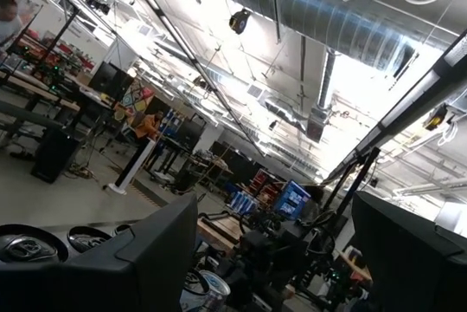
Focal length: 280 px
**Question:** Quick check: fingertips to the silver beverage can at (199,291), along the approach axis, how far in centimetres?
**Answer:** 15.8 centimeters.

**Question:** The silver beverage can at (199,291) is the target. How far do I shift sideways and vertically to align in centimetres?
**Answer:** Left 6.8 centimeters, then down 20.4 centimeters.

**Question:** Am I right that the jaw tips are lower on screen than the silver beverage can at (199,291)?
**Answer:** No.

